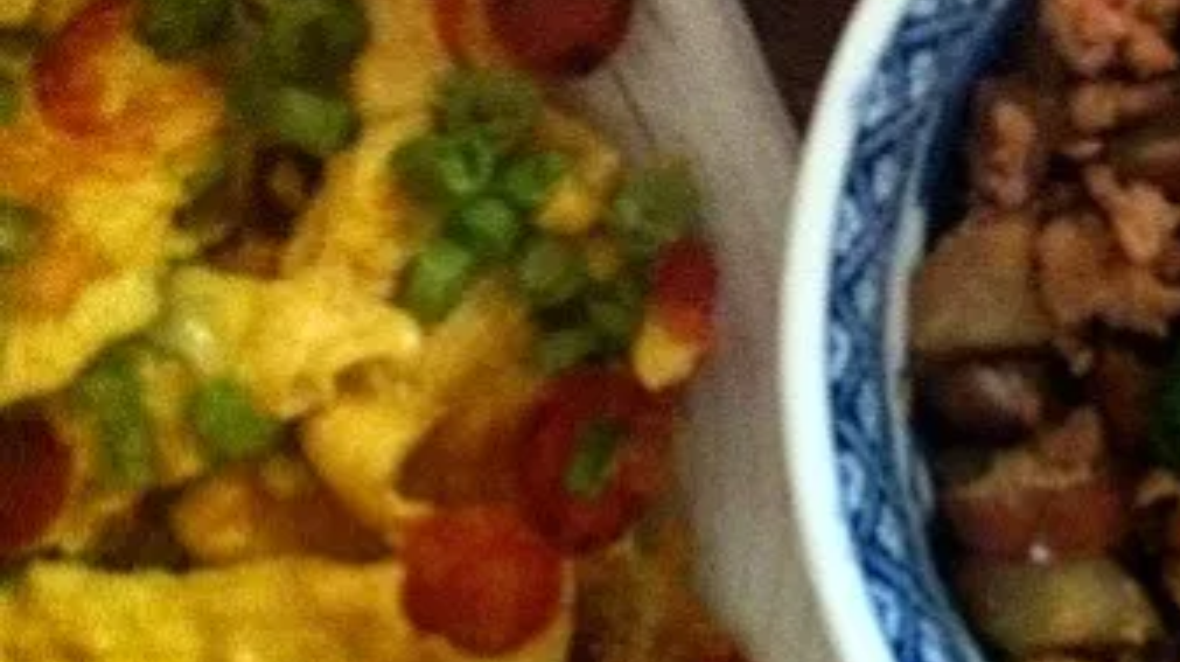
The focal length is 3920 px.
### Camera-to-eggplant piece located at (1055, 607) range? Measure in cm. No need to be exact.
41

### I want to know how far point (765, 173) is from the eggplant piece located at (1055, 607). Measure in cm. No need to be exact.
6

### From the camera, how far is point (765, 173)? Measure in cm. No need to be exact.
44

### Quick one: depth of point (1094, 635)? Measure in cm. No need to be exact.
41

### Quick one: depth of point (681, 271)? Measure in cm. No need to be exact.
44

